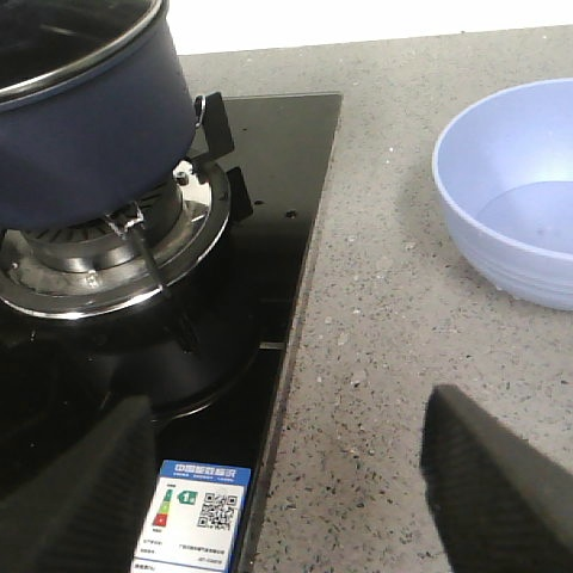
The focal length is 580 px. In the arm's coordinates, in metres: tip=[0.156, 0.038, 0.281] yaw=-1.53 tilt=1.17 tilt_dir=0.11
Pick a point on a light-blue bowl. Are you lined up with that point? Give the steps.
Light-blue bowl: pixel (550, 170)
Going straight down, the gripper lands: below the image
Gap right in the image ≈ 0.148 m
Gap up in the image ≈ 0.250 m
Image right, in the arm's axes = (cos(yaw), sin(yaw)) = (cos(-1.53), sin(-1.53)) = (0.041, -0.999)
Image up, in the arm's axes = (-sin(yaw), cos(yaw)) = (0.999, 0.041)
Move = gap right * image right + gap up * image up = 0.148 * (0.041, -0.999) + 0.250 * (0.999, 0.041) = (0.256, -0.138) m
Target = tip + move = (0.156, 0.038) + (0.256, -0.138) = (0.412, -0.100) m
Length of the move = sqrt(0.256^2 + (-0.138)^2) = 0.291 m
Lined up (within 0.02 m)? 0.291 >= 0.02, so no
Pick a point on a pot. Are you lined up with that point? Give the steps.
Pot: pixel (49, 108)
Going straight down, the gripper lands: below the image
Gap right in the image ≈ -0.114 m
Gap up in the image ≈ 0.194 m
Image right, in the arm's axes = (cos(yaw), sin(yaw)) = (cos(-1.53), sin(-1.53)) = (0.041, -0.999)
Image up, in the arm's axes = (-sin(yaw), cos(yaw)) = (0.999, 0.041)
Move = gap right * image right + gap up * image up = -0.114 * (0.041, -0.999) + 0.194 * (0.999, 0.041) = (0.189, 0.122) m
Target = tip + move = (0.156, 0.038) + (0.189, 0.122) = (0.345, 0.160) m
Length of the move = sqrt(0.189^2 + 0.122^2) = 0.225 m
Lined up (within 0.02 m)? 0.225 >= 0.02, so no
